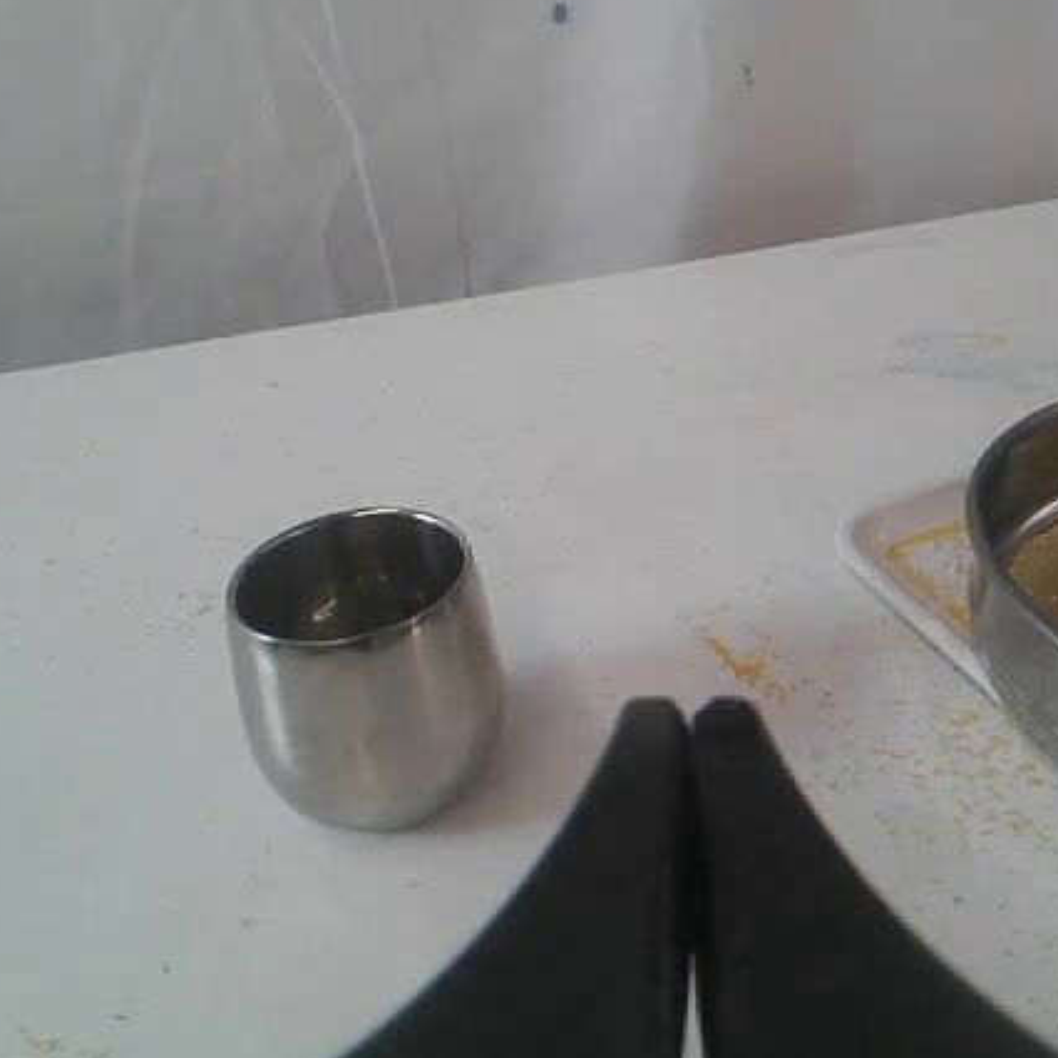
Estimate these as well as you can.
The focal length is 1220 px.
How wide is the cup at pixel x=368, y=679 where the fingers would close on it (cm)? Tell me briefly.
Side to side, the width of the cup at pixel x=368, y=679 is about 6.9 cm.

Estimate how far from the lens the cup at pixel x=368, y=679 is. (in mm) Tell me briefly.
The cup at pixel x=368, y=679 has a depth from the camera of 322 mm.

